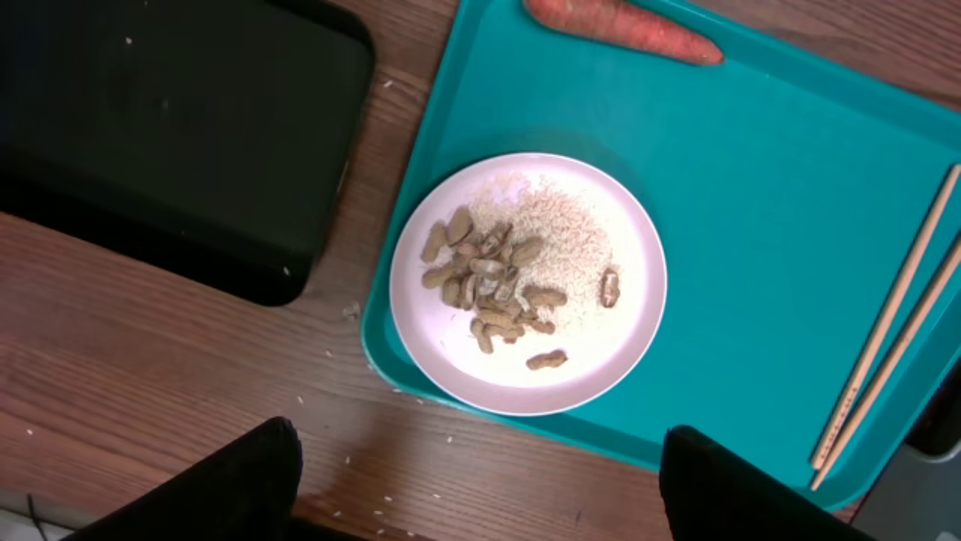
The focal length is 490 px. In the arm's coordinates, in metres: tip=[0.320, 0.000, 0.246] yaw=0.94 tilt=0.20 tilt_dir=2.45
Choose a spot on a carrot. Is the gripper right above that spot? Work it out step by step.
Carrot: pixel (611, 21)
Going straight down, the gripper lands at: (477, 231)
Gap right in the picture ~ 0.078 m
Gap up in the picture ~ 0.126 m
Picture right, in the arm's axes = (cos(yaw), sin(yaw)) = (cos(0.94), sin(0.94)) = (0.590, 0.808)
Picture up, in the arm's axes = (-sin(yaw), cos(yaw)) = (-0.808, 0.590)
Move = gap right * picture right + gap up * picture up = 0.078 * (0.590, 0.808) + 0.126 * (-0.808, 0.590) = (-0.056, 0.137) m
New position = tip + move = (0.320, 0.000) + (-0.056, 0.137) = (0.264, 0.137) m
Length of the move = sqrt((-0.056)**2 + 0.137**2) = 0.148 m
Lined up (within 0.02 m)? 0.148 >= 0.02, so no
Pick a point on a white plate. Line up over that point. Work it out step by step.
White plate: pixel (488, 380)
Going straight down, the gripper lands at: (477, 231)
Gap right in the picture ~ 0.009 m
Gap up in the picture ~ -0.115 m
Picture right, in the arm's axes = (cos(yaw), sin(yaw)) = (cos(0.94), sin(0.94)) = (0.590, 0.808)
Picture up, in the arm's axes = (-sin(yaw), cos(yaw)) = (-0.808, 0.590)
Move = gap right * picture right + gap up * picture up = 0.009 * (0.590, 0.808) + (-0.115) * (-0.808, 0.590) = (0.098, -0.061) m
New position = tip + move = (0.320, 0.000) + (0.098, -0.061) = (0.418, -0.061) m
Length of the move = sqrt(0.098**2 + (-0.061)**2) = 0.115 m
Lined up to begin with (within 0.02 m)? 0.115 >= 0.02, so no
